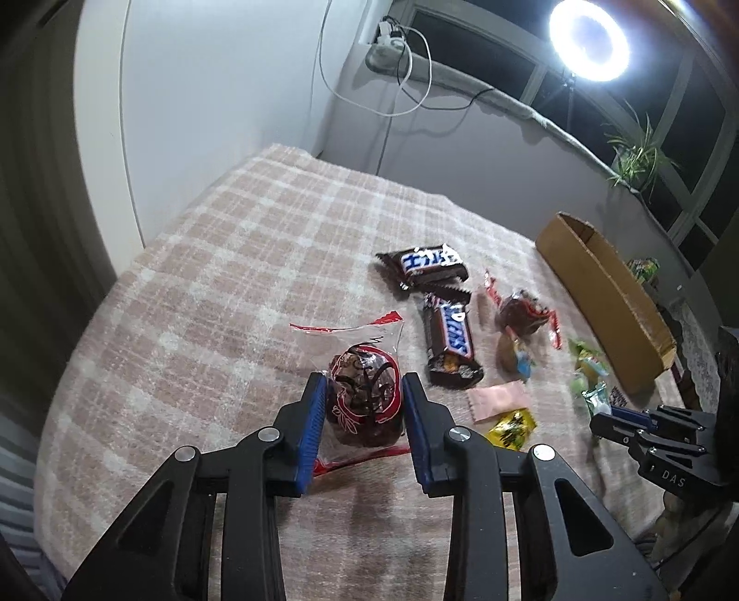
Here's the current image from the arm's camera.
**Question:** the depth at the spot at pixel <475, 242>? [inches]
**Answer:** Roughly 11.6 inches from the viewpoint.

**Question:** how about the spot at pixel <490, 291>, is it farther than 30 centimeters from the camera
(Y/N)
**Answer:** N

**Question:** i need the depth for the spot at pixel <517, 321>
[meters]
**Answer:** About 0.210 meters from the camera.

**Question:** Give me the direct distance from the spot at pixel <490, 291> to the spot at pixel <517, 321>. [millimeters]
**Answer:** My estimate is 34 millimeters.

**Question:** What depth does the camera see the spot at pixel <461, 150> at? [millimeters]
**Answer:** That's 617 millimeters.

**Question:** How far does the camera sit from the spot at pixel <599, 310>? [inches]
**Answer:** The camera is 10.1 inches from the spot at pixel <599, 310>.

